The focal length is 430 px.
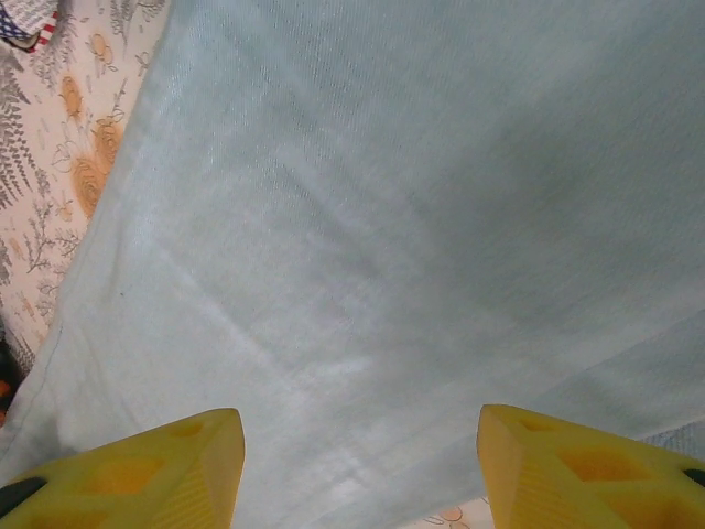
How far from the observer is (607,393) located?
0.14 m

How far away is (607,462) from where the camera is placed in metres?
0.07

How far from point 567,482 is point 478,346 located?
0.319 ft

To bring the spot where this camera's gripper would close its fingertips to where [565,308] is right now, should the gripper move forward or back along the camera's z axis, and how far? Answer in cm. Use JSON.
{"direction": "forward", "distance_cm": 4.3}

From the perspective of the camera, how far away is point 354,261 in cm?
17.5

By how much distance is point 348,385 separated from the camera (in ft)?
0.66

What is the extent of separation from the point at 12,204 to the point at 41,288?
0.07 m

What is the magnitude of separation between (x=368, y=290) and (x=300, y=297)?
38 millimetres

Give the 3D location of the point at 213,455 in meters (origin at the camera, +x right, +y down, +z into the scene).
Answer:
(-0.026, 0.034, 0.077)

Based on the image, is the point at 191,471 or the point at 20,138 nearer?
the point at 191,471

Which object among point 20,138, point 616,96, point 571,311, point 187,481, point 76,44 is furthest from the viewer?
point 20,138

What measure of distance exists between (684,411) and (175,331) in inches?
9.86

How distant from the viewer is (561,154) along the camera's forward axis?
123mm

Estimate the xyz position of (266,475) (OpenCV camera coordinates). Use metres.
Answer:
(-0.056, 0.131, 0.264)

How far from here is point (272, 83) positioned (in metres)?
0.17

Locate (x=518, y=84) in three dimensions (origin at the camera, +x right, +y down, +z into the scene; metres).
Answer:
(0.047, -0.052, 0.123)

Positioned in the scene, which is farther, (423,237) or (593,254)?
(423,237)

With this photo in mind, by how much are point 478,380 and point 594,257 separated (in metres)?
0.06

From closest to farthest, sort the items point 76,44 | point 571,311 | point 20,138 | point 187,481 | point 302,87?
point 187,481 < point 571,311 < point 302,87 < point 76,44 < point 20,138

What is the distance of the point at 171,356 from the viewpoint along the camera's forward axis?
278 mm

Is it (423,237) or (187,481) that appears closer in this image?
(187,481)

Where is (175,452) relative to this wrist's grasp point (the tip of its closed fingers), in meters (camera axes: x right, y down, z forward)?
(-0.031, -0.004, -0.022)

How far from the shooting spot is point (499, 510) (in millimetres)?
83

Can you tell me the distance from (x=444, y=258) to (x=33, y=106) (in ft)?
0.91

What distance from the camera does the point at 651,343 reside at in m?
0.13

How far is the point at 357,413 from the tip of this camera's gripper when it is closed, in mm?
115

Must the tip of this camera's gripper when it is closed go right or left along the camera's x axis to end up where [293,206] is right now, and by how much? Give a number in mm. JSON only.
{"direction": "left", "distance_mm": 27}
